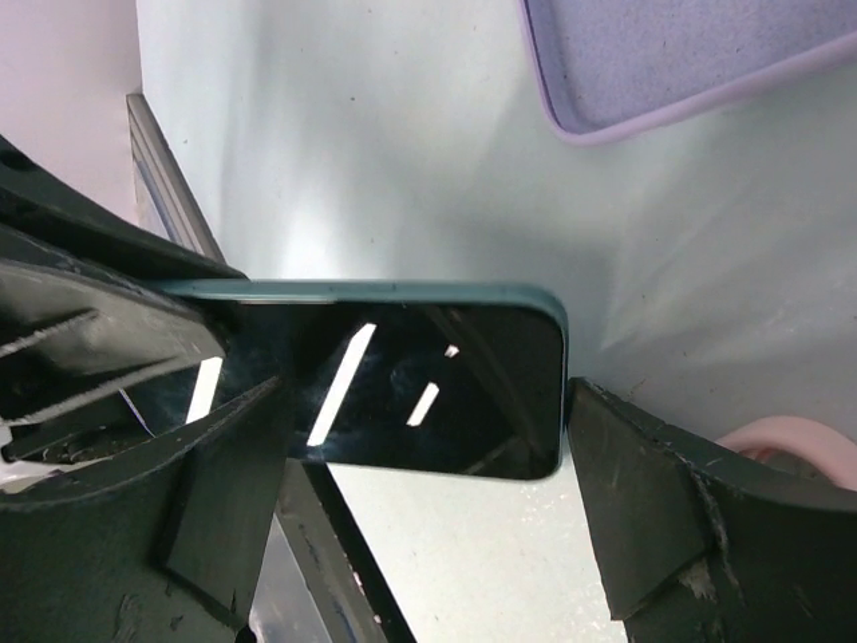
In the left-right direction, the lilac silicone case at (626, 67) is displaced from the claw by 4.5 cm right.
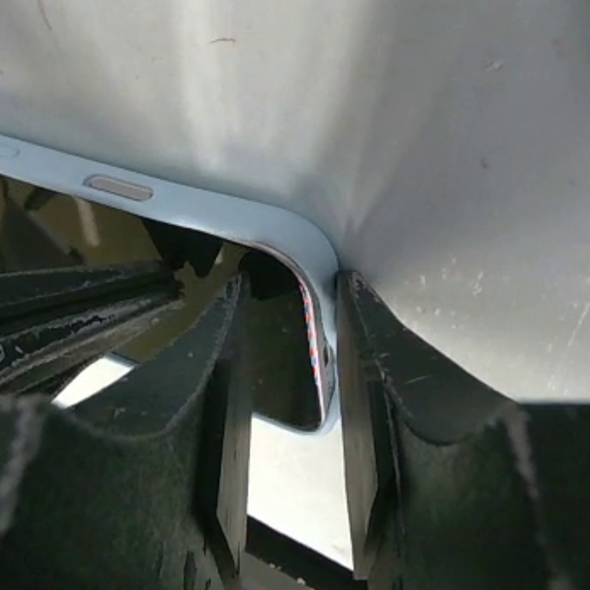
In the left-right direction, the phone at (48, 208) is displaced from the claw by 6.3 cm left.
